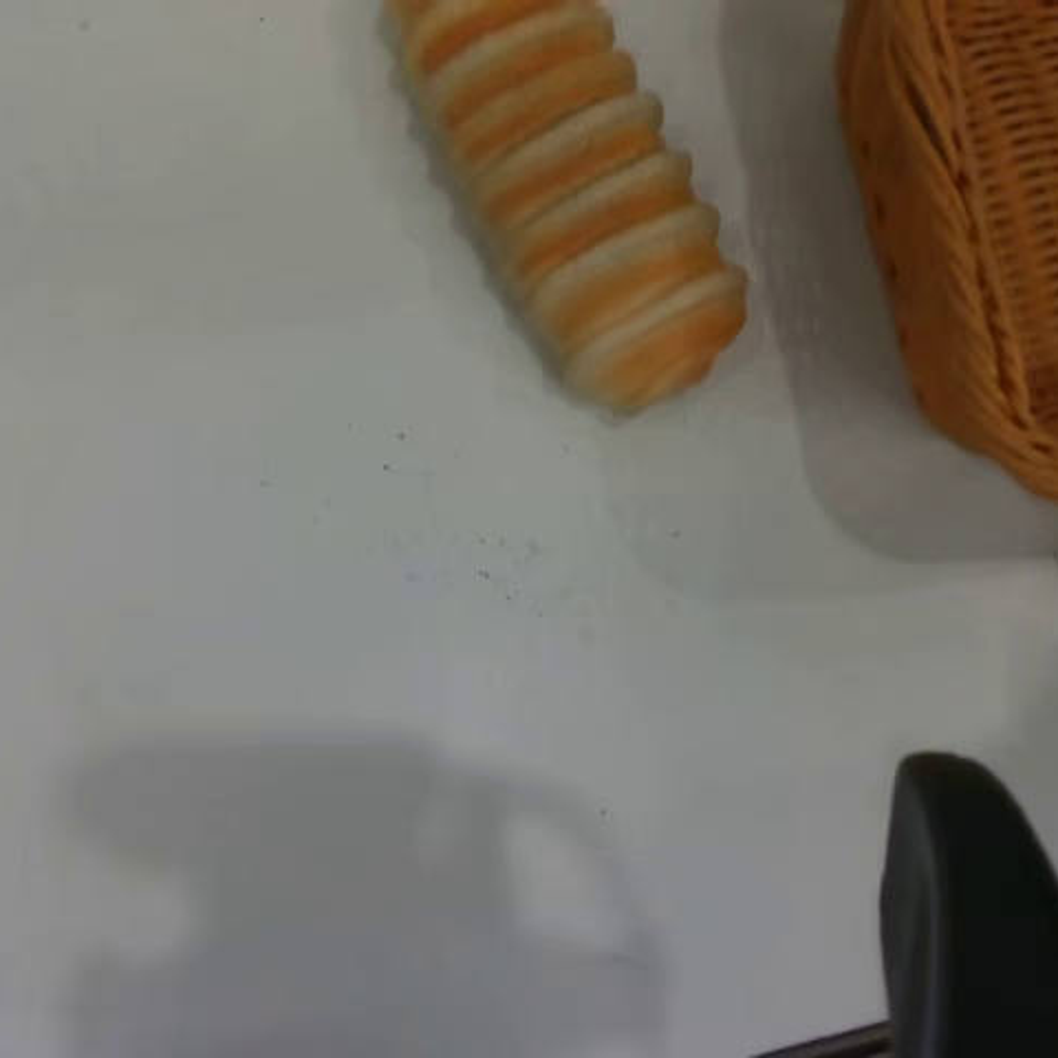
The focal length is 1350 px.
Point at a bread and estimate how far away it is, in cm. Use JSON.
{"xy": [545, 122], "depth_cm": 37.3}
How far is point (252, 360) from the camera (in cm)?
38.8
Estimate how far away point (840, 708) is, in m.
0.403
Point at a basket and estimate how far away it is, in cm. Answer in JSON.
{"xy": [1050, 153], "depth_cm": 43.3}
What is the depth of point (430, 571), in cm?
38.8
